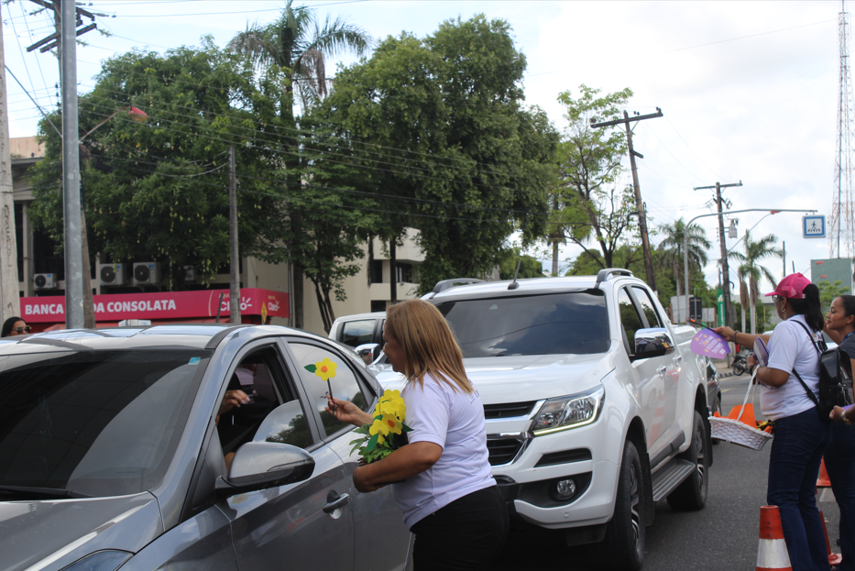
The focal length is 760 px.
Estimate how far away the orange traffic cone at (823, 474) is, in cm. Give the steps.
Edges: (823, 456), (827, 487)
True size ≈ 28.3 cm
Size in the image = √((827 - 823)² + (487 - 456)²) = 31 px
Depth = focal length × true size / size in the image = 760 × 28.3 / 31 = 693.8 cm
